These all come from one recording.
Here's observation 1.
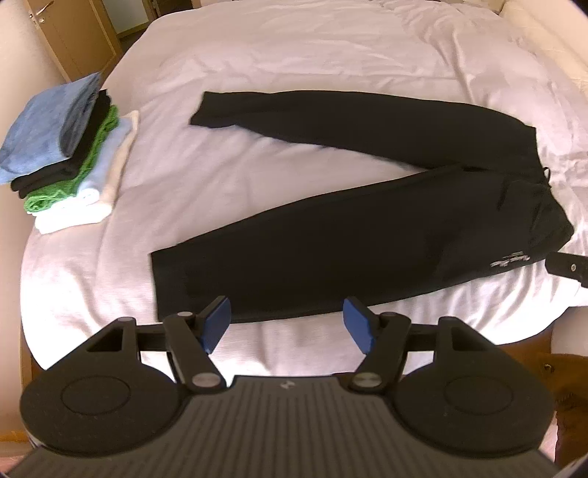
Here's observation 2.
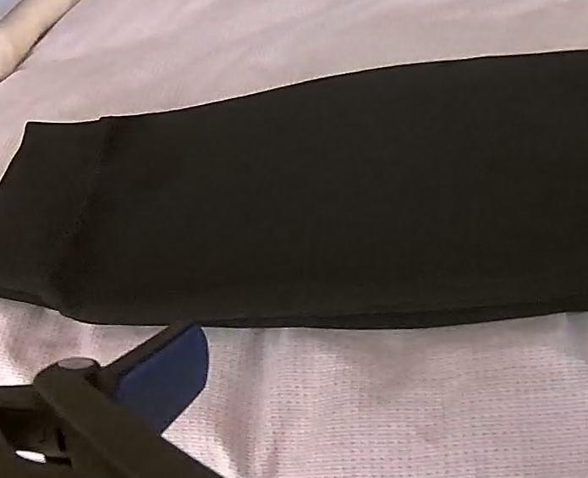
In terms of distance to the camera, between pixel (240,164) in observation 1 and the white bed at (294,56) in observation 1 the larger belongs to the white bed at (294,56) in observation 1.
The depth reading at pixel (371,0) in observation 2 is 21 inches.
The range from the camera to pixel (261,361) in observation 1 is 14 inches.
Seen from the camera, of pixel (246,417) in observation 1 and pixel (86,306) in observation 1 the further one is pixel (86,306) in observation 1.
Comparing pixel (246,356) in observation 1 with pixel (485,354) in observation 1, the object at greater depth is pixel (246,356) in observation 1.
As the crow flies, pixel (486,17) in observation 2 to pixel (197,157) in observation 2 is 11 inches.
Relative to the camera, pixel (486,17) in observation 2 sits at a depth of 19 inches.
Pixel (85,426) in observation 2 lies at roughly 3 inches from the camera.
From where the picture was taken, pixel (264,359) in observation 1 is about 14 inches away.
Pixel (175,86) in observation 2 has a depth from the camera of 18 inches.
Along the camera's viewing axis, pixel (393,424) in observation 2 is 9 inches out.
